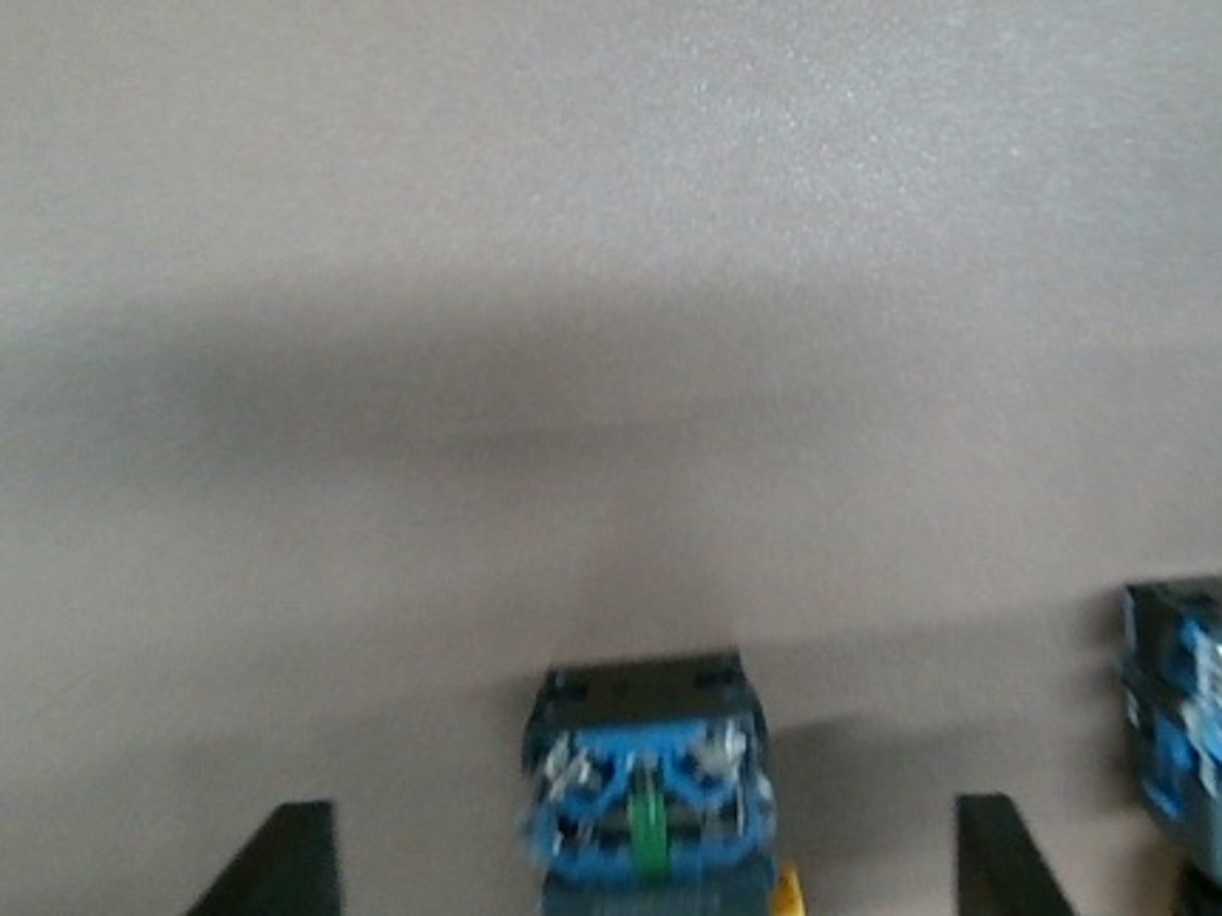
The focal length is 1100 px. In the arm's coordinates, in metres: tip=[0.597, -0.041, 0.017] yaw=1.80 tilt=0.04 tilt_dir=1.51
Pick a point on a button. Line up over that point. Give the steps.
Button: at (653, 857)
Where the gripper would land: (645, 820)
Gap right in the picture ~ 0.001 m
Gap up in the picture ~ -0.002 m
Picture right, in the arm's axes = (cos(yaw), sin(yaw)) = (cos(1.80), sin(1.80)) = (-0.227, 0.974)
Picture up, in the arm's axes = (-sin(yaw), cos(yaw)) = (-0.974, -0.227)
Move = gap right * picture right + gap up * picture up = 0.001 * (-0.227, 0.974) + (-0.002) * (-0.974, -0.227) = (0.002, 0.001) m
Goal = tip + move = (0.597, -0.041) + (0.002, 0.001) = (0.599, -0.040) m
Distance to move = sqrt(0.002**2 + 0.001**2) = 0.002 m
Already lined up (within 0.02 m)? 0.002 < 0.02, so yes
